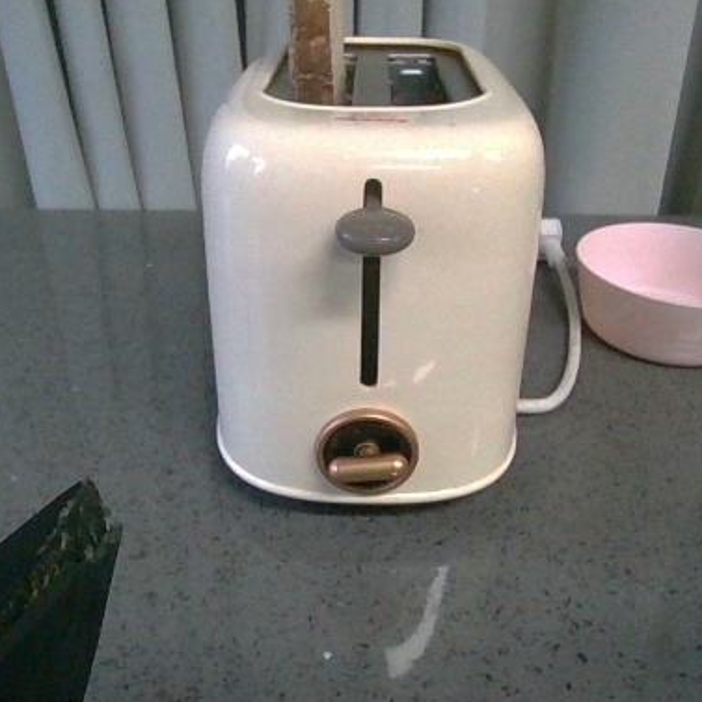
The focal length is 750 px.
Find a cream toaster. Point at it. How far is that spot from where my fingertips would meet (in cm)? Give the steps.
Where the fingertips would meet: at (401, 491), depth ≈ 10.2 cm
Cream toaster: at (371, 222), depth ≈ 22.6 cm
Ahead = object depth − fingertip depth = 22.6 − 10.2 = 12.4 cm
Right of the fingertips ≈ 0.2 cm
Down from the fingertips ≈ -5.5 cm
Distance = √(ahead² + right² + down²) = √(12.4² + 0.2² + (-5.5)²) = 13.6 cm
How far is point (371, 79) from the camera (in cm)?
34.5
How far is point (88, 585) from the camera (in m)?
0.090
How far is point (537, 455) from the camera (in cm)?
35.5
